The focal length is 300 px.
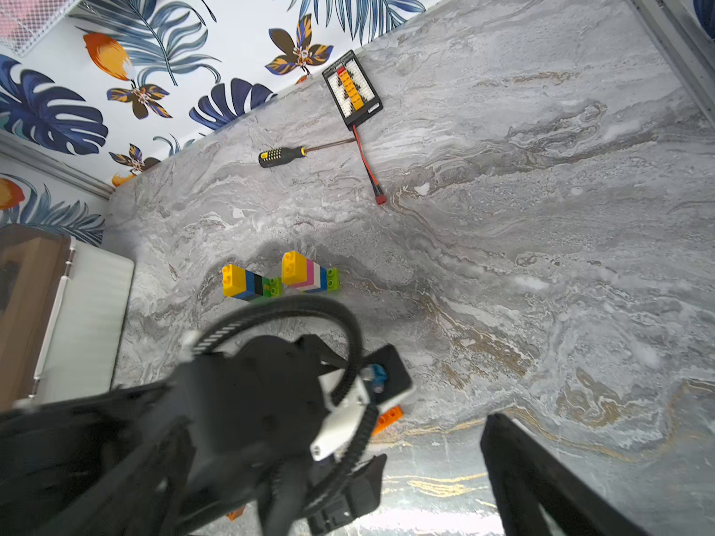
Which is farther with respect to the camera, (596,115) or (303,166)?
(303,166)

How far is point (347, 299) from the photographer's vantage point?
0.44 metres

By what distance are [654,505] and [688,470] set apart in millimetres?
40

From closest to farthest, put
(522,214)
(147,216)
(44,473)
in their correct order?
(44,473) < (522,214) < (147,216)

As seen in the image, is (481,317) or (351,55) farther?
(351,55)

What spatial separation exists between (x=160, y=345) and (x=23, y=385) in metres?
0.20

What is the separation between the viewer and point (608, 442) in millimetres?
299

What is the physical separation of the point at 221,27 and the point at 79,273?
21.16 inches

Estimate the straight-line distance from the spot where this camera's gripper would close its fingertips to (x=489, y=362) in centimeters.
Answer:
30.3

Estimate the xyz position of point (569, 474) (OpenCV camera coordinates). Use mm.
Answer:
(48, 44, 72)

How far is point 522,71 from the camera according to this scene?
0.44 metres

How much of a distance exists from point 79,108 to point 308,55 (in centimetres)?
52.0

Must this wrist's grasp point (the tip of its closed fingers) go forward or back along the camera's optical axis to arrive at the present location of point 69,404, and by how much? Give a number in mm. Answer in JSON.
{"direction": "forward", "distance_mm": 49}

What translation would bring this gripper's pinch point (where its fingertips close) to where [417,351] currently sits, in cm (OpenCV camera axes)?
(7.9, 4.9, 28.9)

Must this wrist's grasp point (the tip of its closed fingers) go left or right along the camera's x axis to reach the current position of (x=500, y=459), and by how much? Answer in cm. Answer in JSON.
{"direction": "right", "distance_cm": 4.6}

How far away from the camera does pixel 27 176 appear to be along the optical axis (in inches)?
26.93

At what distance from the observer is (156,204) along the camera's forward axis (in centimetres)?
70.4

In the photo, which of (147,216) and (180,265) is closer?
(180,265)

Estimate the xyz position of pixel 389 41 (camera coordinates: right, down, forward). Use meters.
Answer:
(0.057, -0.394, 0.556)

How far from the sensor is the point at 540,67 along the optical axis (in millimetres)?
428

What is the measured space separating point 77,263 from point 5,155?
1.129ft

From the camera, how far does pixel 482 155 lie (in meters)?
0.42

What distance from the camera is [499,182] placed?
0.41 metres

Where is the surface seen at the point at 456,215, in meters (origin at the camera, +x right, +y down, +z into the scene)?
(0.132, -0.066, 0.414)

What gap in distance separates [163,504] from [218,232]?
571 mm

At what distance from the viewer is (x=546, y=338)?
1.110 feet

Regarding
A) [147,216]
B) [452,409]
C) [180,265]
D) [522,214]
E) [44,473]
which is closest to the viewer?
[44,473]
